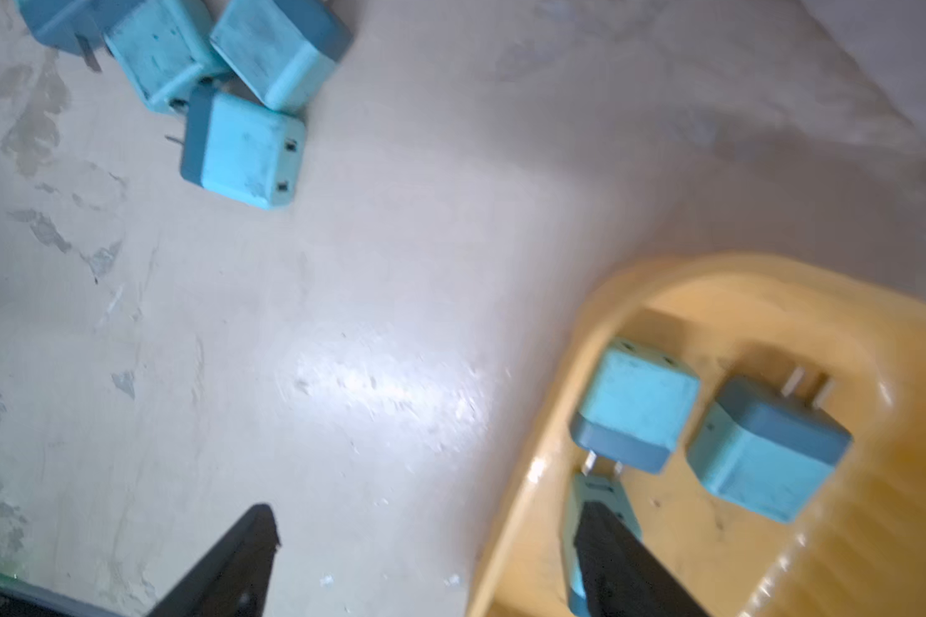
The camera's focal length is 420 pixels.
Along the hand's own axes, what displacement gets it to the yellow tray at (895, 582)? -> 19.7 centimeters to the right, 9.3 centimeters down and 4.7 centimeters forward
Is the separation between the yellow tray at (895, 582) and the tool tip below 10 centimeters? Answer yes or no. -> no
